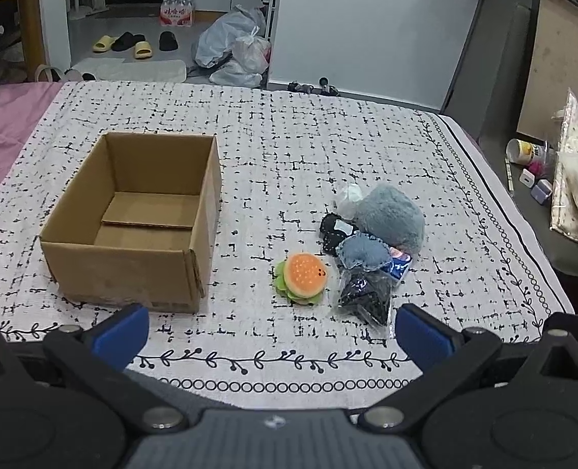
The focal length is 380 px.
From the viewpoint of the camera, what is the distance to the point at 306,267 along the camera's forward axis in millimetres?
402

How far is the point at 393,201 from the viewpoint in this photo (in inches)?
18.08

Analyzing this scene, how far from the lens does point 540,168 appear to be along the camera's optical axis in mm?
767

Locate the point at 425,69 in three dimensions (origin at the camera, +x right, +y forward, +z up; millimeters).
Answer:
(669, 1633, 792)

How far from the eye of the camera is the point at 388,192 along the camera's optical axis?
1.546 ft

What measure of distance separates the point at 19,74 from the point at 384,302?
1.75m

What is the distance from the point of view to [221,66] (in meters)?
1.74

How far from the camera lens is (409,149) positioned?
0.69 metres

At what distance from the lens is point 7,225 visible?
0.41 metres

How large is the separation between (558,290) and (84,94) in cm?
95.5

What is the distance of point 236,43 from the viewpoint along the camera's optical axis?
1581 mm

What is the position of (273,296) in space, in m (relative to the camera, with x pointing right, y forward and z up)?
(-0.016, 0.404, -0.067)

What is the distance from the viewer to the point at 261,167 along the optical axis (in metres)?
0.58

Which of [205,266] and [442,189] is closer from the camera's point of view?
[205,266]

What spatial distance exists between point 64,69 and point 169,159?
69.03 inches

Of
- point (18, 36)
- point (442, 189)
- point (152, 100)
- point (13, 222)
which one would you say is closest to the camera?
point (13, 222)

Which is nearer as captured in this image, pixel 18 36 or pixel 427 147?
pixel 427 147

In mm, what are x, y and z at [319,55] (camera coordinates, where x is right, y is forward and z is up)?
(146, 1591, 813)

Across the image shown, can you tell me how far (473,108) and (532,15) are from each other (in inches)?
33.94

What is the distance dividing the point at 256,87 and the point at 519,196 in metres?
1.35

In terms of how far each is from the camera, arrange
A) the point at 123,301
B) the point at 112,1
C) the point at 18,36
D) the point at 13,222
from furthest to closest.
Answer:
the point at 112,1 → the point at 18,36 → the point at 13,222 → the point at 123,301

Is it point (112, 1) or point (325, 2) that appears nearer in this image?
point (325, 2)

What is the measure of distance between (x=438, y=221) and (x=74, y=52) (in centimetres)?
229.0
